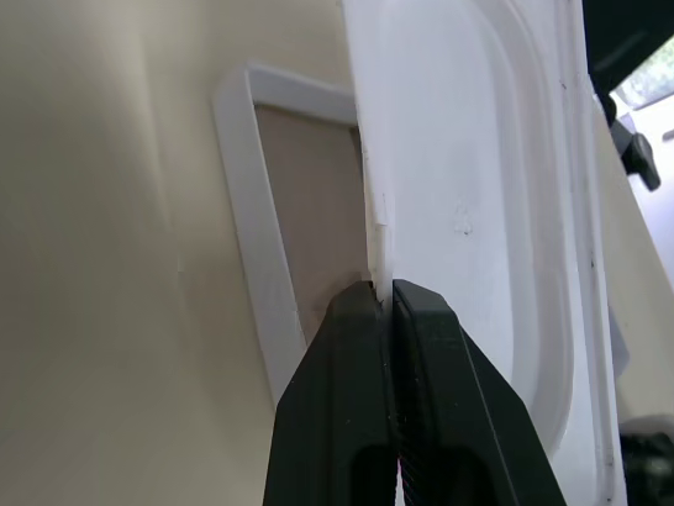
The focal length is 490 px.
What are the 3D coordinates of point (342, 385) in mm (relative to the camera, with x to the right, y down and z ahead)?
(1, 18, 64)

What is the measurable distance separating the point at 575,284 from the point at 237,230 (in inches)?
4.63

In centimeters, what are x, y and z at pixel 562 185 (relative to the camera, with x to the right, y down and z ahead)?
(7.7, -2.3, 16.4)

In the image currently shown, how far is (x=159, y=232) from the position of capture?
0.152 m

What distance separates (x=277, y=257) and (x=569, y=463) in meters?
0.118

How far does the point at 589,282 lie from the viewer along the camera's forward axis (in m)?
0.166

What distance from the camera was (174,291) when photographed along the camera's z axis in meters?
0.150

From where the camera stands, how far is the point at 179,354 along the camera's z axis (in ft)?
0.473

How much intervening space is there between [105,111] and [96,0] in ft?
0.141

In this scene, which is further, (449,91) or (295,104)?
(295,104)

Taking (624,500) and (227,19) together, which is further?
(227,19)

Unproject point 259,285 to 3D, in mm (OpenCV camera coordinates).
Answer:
(-26, 11, 167)

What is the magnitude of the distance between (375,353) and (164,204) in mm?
111

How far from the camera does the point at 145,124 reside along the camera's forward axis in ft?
0.528

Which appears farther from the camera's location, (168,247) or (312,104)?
(312,104)

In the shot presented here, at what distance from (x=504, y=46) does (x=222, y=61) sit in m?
0.106

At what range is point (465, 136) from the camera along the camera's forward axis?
0.507 ft

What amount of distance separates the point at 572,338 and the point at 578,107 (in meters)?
0.080

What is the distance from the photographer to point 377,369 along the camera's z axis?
0.218ft

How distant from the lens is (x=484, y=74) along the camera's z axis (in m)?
0.161

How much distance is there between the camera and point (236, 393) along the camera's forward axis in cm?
15.2
